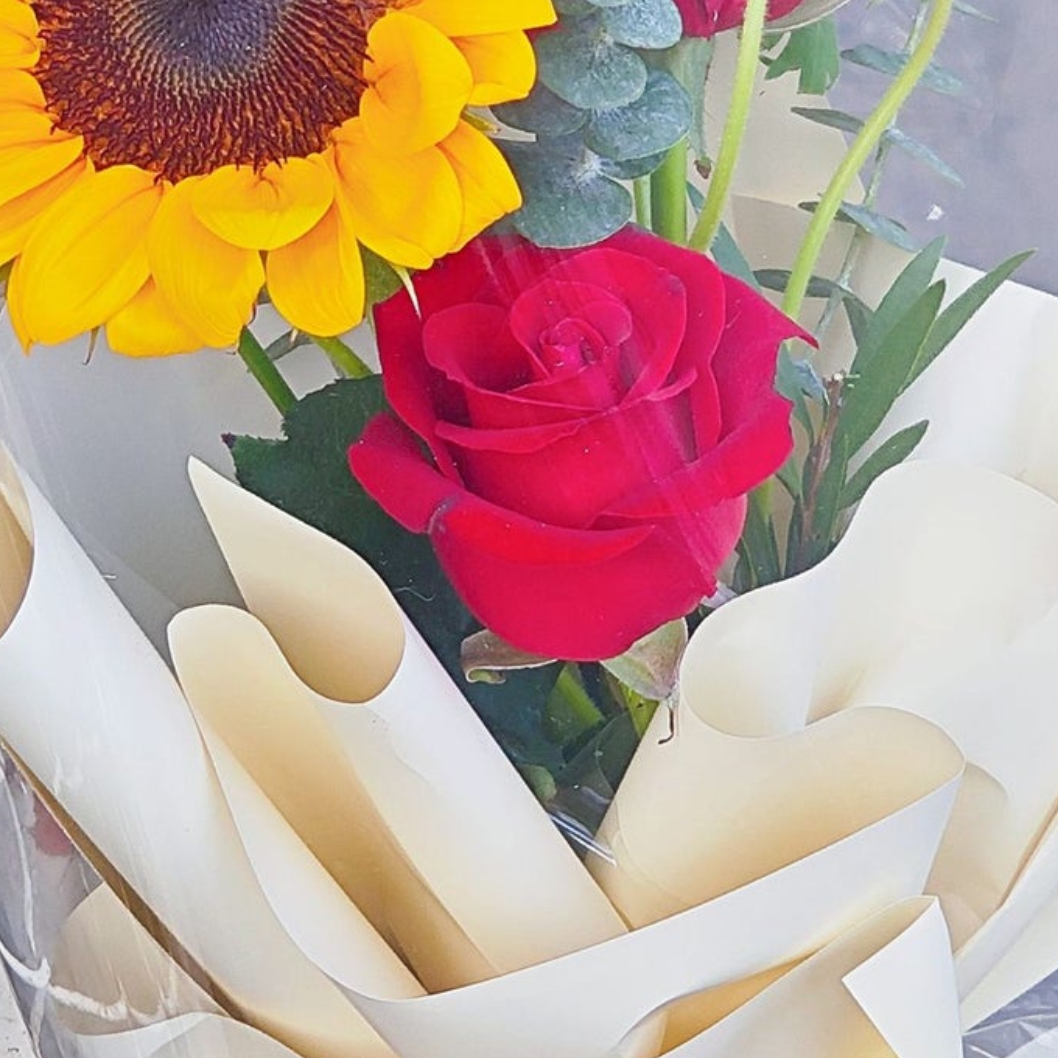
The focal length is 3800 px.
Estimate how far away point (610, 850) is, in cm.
64.4
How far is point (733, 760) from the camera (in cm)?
62.1
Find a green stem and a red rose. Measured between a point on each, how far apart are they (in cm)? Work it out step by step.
Green stem: pixel (909, 69), depth: about 64.5 cm
Red rose: pixel (578, 431), depth: about 59.3 cm
Gap across the image: about 8.3 cm
Depth gap = 64.5 - 59.3 = 5.2 cm
Total distance = sqrt(gap across the image^2 + depth gap^2) = sqrt(8.3^2 + 5.2^2) = 9.8 cm
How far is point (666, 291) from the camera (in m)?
0.599
